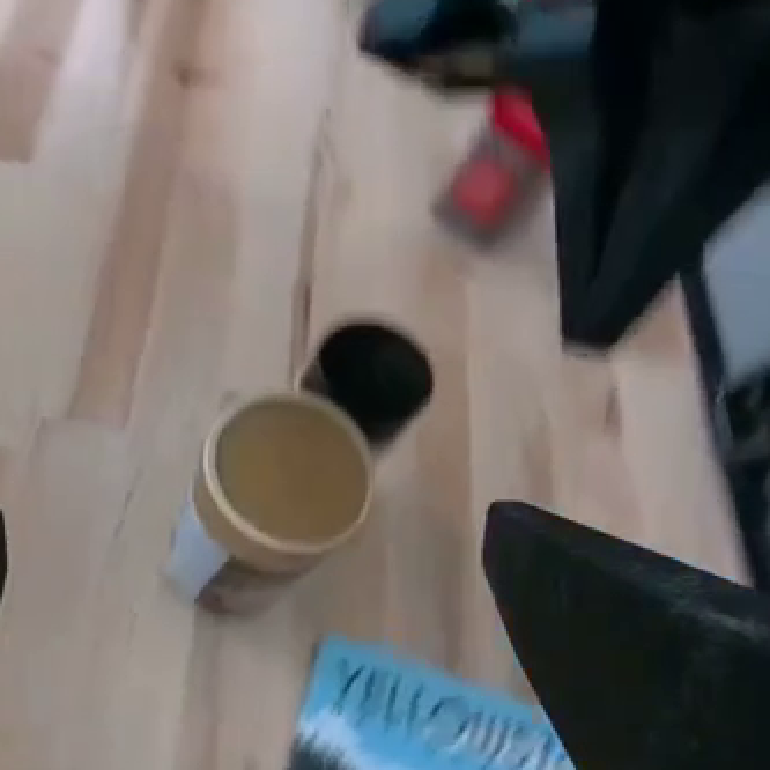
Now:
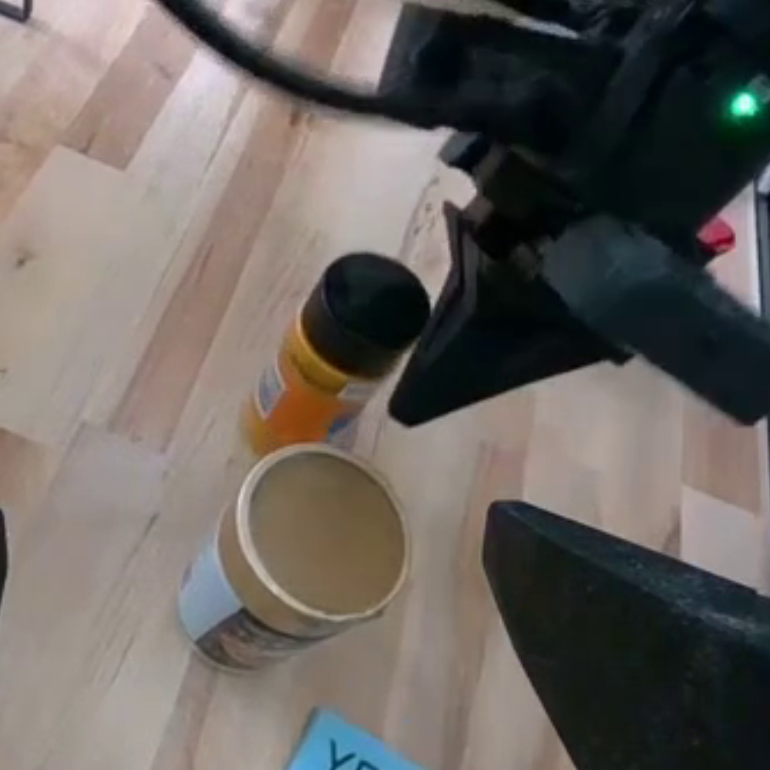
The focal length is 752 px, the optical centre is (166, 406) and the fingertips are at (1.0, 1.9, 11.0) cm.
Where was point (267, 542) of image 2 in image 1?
[239, 493]
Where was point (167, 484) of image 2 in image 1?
[135, 460]
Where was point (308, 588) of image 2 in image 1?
[286, 526]
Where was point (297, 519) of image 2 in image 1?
[262, 465]
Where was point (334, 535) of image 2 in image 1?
[299, 473]
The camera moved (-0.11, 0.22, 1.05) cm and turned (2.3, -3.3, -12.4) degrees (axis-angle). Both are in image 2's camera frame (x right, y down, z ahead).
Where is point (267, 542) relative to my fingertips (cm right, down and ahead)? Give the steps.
Match in image 1: (239, 493)
Lens distortion: small
With the camera's turn undone = (239, 493) rotated by (-2.3, 3.3, 12.4) degrees = (259, 543)
Disparity in x = 259 - 267 = -8 px, too small to triangulate
Depth: about 23.1 cm
Right of the camera = (x - centre x) * depth / focal length = (267 - 166) * 23.1 / 752 = 3.1 cm
Down from the camera = (y - centre y) * depth / focal length = (542 - 406) * 23.1 / 752 = 4.2 cm
From the fingertips = (right, down, depth) - fingertips = (3.1, 4.2, 23.1) - (1.0, 1.9, 11.0) = (2.1, 2.3, 12.1) cm
Between the fingers? no
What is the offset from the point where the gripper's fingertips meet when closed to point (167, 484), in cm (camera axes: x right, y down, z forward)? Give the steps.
Match in image 1: (135, 460)
Lens distortion: small
With the camera's turn undone = (135, 460) rotated by (-2.3, 3.3, 12.4) degrees = (164, 487)
Disparity in x = 164 - 167 = -3 px, too small to triangulate
Depth: about 35.4 cm
Right of the camera = (x - centre x) * depth / focal length = (167 - 166) * 35.4 / 752 = 0.0 cm
Down from the camera = (y - centre y) * depth / focal length = (484 - 406) * 35.4 / 752 = 3.7 cm
From the fingertips = (right, down, depth) - fingertips = (0.0, 3.7, 35.4) - (1.0, 1.9, 11.0) = (-1.0, 1.8, 24.4) cm
Between the fingers? no
